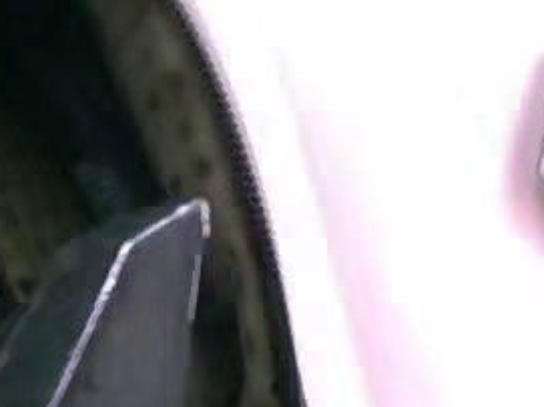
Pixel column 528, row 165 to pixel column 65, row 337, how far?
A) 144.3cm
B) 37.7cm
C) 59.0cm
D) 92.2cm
B)
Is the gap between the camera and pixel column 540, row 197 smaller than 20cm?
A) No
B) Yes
A)
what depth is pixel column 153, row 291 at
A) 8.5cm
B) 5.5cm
A)
